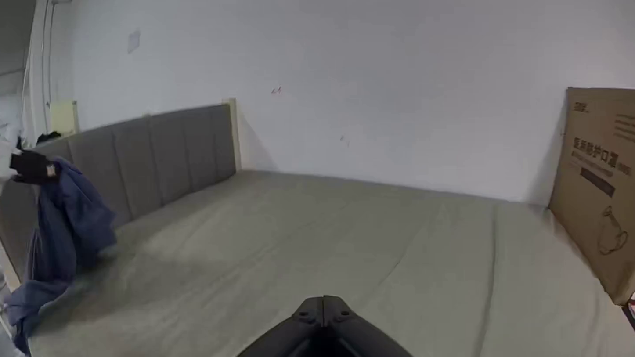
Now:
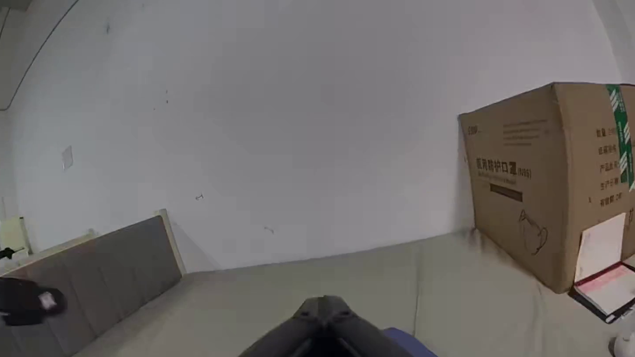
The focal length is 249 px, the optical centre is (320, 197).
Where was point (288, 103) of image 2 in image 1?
[397, 14]
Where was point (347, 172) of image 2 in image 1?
[444, 103]
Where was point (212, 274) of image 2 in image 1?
[270, 174]
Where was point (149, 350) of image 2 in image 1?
[189, 239]
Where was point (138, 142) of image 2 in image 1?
[217, 28]
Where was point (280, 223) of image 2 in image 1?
[358, 137]
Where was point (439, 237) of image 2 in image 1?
[514, 203]
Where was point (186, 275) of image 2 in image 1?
[242, 171]
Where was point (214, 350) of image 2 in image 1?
[267, 252]
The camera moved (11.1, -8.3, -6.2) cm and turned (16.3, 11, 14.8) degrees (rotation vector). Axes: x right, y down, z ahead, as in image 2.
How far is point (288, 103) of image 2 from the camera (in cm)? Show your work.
In image 1: (397, 14)
Lens distortion: too large to triangulate
Depth by eye ≈ 103.0 cm
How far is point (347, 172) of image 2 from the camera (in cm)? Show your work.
In image 1: (444, 103)
Lens distortion: too large to triangulate
Depth by eye ≈ 104.3 cm
